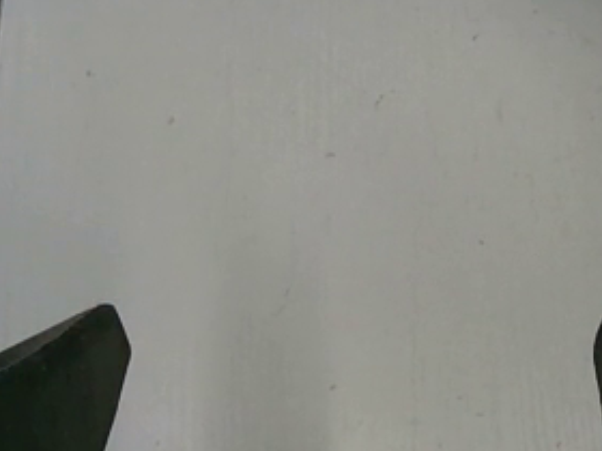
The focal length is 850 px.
**Farther one, the surface at <218, 241> or the surface at <598, 5>?**
surface at <598, 5>

**Estimate the distance that separates the surface at <121, 95> and the surface at <289, 202>. Use m. Just the number.**
0.081

**Is the camera more than 0.16 meters away from the surface at <342, 333>?**
yes

**I want to know how far the surface at <121, 95> is from the camera. Use m. Just the number.**
0.350

**Checking: how far is the surface at <338, 237> from the surface at <302, 241> (m)? Just the number.**
0.015

